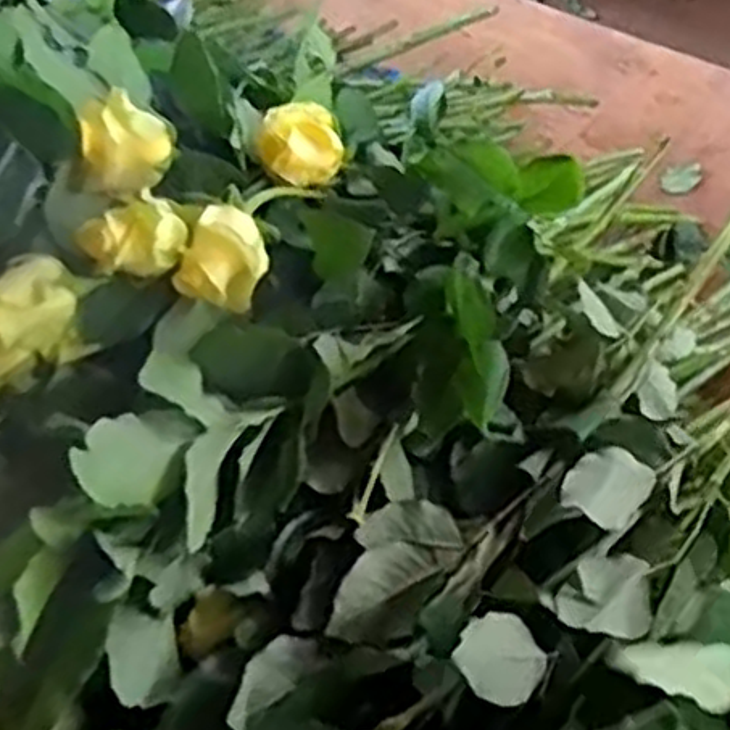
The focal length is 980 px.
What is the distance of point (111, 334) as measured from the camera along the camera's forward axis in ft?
1.742

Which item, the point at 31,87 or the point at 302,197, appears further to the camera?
the point at 302,197

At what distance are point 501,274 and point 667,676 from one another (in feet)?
0.895

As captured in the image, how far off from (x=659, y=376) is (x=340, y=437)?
0.210 metres

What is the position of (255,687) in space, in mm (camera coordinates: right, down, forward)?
(-43, 131, 452)

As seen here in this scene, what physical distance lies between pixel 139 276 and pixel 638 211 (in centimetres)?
44.8

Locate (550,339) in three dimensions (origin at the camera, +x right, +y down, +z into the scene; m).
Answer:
(0.126, -0.018, 0.662)

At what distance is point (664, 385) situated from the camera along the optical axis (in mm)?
597

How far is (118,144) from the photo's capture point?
533 mm

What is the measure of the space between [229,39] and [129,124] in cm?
52.0

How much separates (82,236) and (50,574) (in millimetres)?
158

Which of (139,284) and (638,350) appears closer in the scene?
(139,284)

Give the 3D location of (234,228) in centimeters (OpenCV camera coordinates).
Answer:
(-6.5, -7.1, 50.6)

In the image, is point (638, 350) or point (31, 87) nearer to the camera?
point (31, 87)

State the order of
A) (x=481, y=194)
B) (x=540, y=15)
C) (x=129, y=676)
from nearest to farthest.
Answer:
1. (x=129, y=676)
2. (x=481, y=194)
3. (x=540, y=15)

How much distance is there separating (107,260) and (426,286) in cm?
17.5

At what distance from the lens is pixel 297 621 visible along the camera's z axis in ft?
1.575

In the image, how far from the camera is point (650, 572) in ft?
1.553

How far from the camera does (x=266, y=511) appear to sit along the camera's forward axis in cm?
51.2

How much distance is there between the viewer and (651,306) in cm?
59.3

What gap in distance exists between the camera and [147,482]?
450 mm

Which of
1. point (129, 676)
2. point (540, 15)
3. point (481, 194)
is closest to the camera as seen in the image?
point (129, 676)

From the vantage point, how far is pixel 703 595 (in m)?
0.451
